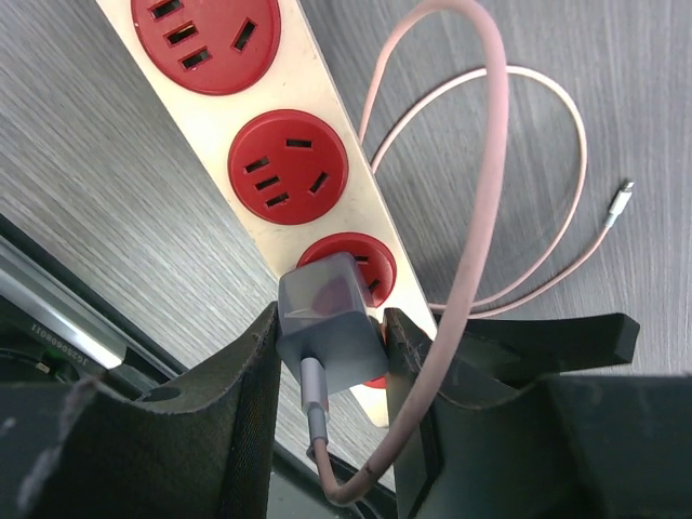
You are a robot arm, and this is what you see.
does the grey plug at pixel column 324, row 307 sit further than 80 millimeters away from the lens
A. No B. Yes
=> B. Yes
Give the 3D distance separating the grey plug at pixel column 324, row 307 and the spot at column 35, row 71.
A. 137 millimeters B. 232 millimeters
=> A. 137 millimeters
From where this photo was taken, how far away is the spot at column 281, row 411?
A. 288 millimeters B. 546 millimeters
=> A. 288 millimeters
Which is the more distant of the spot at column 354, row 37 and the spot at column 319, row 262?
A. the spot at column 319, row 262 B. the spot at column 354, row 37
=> B. the spot at column 354, row 37
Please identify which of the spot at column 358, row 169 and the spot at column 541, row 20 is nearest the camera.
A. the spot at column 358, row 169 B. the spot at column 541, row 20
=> A. the spot at column 358, row 169
